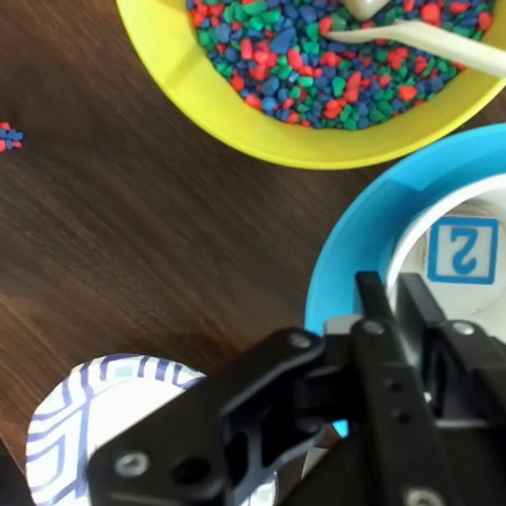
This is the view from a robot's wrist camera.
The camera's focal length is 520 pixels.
Question: How wide is the pale block from the gripper's point of view?
A: 2.4 inches
B: 1.3 inches
Answer: B

Question: Please tell me the depth of the pale block as seen from the camera.
A: 21.5 inches
B: 10.2 inches
C: 4.9 inches
D: 2.3 inches
Answer: B

